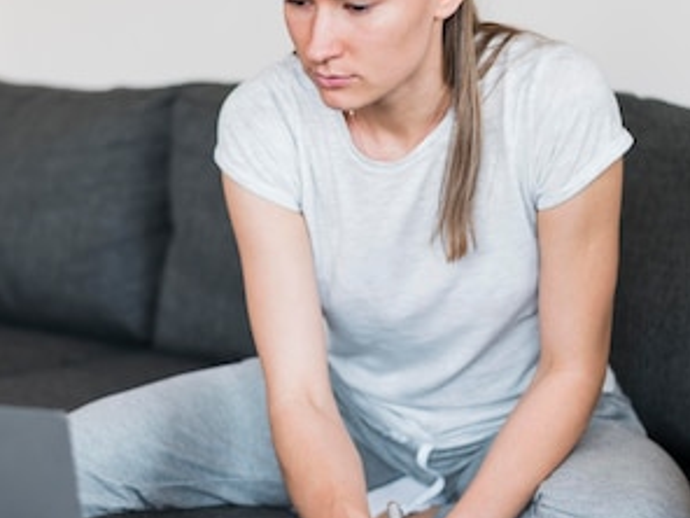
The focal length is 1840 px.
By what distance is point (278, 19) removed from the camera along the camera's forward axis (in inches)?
130

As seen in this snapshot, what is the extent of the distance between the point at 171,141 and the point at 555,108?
1.18m

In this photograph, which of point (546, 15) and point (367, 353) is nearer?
point (367, 353)

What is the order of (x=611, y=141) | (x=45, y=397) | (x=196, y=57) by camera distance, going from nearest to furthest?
1. (x=611, y=141)
2. (x=45, y=397)
3. (x=196, y=57)

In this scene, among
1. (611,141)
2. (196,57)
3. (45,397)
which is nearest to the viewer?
(611,141)

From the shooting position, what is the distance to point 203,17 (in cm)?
348

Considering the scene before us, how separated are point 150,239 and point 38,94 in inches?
16.3

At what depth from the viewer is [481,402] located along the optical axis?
2.01 m

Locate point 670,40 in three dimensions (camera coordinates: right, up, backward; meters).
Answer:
(0.47, 0.32, -2.72)

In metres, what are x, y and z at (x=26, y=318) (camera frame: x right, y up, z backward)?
(-0.53, -0.10, -3.06)

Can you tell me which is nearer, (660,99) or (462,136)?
(462,136)

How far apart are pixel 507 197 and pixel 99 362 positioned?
3.48 feet

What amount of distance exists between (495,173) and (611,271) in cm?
16

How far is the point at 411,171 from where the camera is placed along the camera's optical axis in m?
1.95

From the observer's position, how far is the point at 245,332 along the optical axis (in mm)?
2713

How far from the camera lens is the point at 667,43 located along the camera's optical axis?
272 cm

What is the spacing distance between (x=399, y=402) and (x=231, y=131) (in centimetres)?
35

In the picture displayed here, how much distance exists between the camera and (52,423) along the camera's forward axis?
1.27 metres

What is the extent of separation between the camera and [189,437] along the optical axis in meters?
2.08

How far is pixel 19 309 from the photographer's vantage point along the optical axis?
3.05m

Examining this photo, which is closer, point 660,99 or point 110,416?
point 110,416

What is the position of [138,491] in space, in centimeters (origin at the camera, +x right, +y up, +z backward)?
(-23, -26, -206)

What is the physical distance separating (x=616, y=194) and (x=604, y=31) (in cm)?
96
